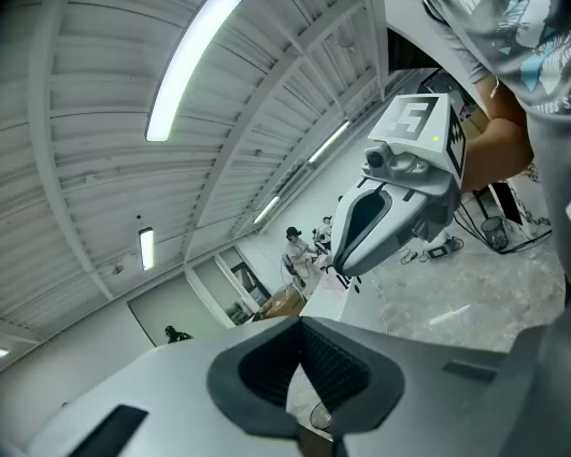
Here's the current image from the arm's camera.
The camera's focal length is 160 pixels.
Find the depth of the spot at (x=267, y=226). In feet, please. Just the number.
16.3

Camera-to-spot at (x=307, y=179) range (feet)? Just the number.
13.8

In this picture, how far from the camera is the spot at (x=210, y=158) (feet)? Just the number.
6.4

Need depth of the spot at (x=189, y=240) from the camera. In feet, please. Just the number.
10.2

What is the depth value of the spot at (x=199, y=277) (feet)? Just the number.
12.4

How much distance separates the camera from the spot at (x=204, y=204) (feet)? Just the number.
8.1

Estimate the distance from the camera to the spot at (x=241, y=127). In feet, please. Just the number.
5.6

